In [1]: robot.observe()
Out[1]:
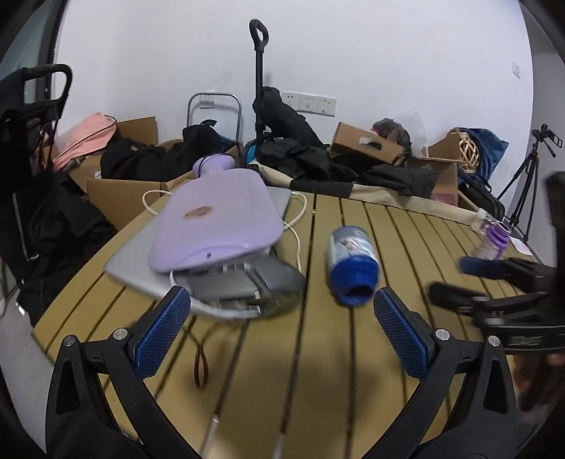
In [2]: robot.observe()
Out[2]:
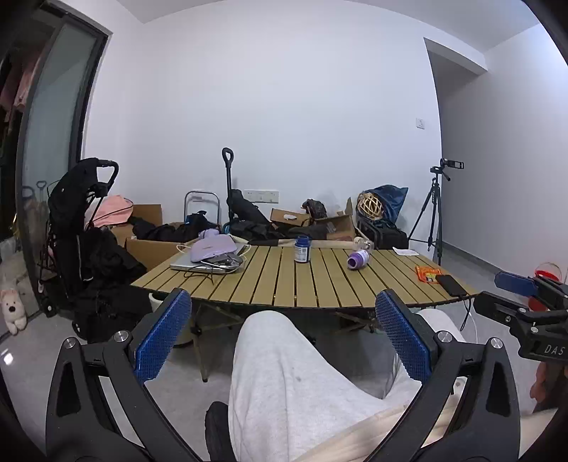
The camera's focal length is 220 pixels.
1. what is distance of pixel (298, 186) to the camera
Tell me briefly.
The camera is separated from pixel (298, 186) by 1536 mm.
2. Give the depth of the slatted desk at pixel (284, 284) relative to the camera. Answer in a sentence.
The photo places the slatted desk at pixel (284, 284) at a depth of 657 mm.
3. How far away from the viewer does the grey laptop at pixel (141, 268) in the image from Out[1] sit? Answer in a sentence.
In camera coordinates, the grey laptop at pixel (141, 268) in the image from Out[1] has a depth of 235 mm.
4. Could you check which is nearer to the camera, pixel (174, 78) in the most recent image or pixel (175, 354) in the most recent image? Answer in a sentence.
Looking at pixel (174, 78) in the most recent image and pixel (175, 354) in the most recent image, the camera sits closer to pixel (175, 354) in the most recent image.
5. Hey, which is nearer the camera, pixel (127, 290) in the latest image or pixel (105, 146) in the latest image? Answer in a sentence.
Of pixel (127, 290) in the latest image and pixel (105, 146) in the latest image, nearest the camera position is pixel (127, 290) in the latest image.
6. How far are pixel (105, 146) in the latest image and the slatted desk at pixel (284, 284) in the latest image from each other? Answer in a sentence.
In the real scene, pixel (105, 146) in the latest image and the slatted desk at pixel (284, 284) in the latest image are separated by 1933 mm, point to point.
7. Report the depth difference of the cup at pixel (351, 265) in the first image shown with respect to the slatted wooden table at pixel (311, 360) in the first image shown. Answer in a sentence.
Compared with the slatted wooden table at pixel (311, 360) in the first image shown, the cup at pixel (351, 265) in the first image shown is farther from the lens by 45 mm.
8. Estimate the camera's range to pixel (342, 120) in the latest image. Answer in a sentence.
The photo places pixel (342, 120) in the latest image at a depth of 1451 mm.
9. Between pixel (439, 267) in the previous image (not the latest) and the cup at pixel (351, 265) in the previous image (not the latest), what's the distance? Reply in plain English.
Straight-line distance, pixel (439, 267) in the previous image (not the latest) to the cup at pixel (351, 265) in the previous image (not the latest): 219 mm.
